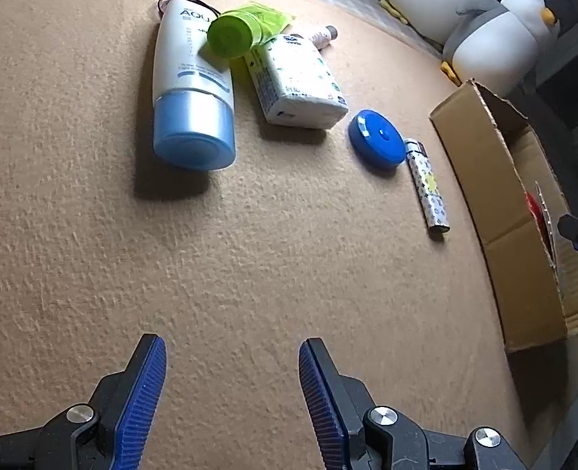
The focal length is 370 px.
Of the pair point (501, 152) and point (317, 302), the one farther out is point (501, 152).
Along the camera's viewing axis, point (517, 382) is twenty-nine centimetres out.
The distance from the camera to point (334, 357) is twenty centimetres.
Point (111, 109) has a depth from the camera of nineteen centimetres.
